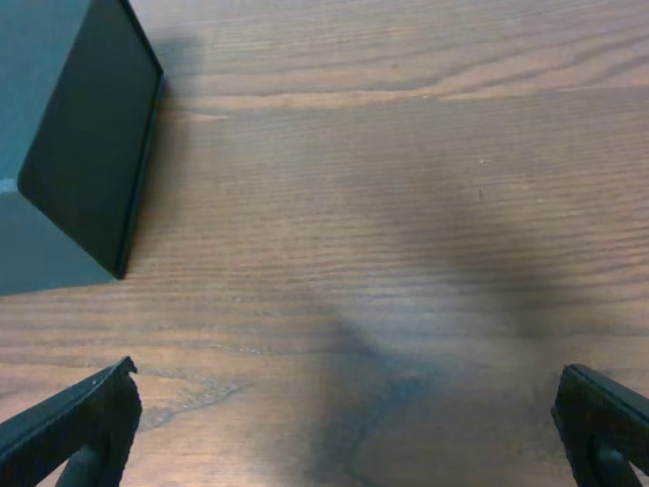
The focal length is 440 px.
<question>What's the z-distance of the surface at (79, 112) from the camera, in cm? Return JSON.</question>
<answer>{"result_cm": 22.5}</answer>
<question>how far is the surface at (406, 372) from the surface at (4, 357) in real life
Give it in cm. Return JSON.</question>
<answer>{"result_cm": 19.9}</answer>
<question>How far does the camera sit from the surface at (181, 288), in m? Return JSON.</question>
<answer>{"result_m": 0.234}</answer>
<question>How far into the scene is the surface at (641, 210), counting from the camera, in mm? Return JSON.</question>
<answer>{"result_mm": 223}</answer>
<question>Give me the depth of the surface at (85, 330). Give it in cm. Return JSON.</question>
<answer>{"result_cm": 22.7}</answer>
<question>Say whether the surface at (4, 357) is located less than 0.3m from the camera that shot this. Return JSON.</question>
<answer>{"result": true}</answer>
